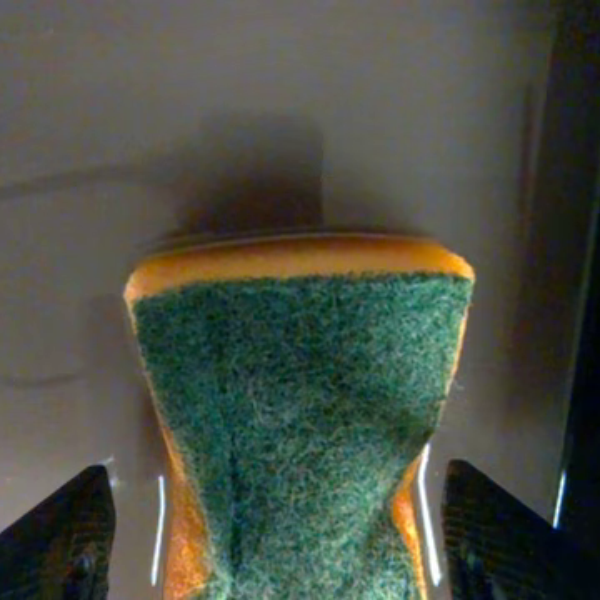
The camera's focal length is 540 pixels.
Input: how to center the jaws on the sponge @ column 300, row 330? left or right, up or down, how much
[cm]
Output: 0.4 cm to the right, then 3.1 cm up.
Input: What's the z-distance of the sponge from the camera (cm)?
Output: Approximately 8.4 cm.
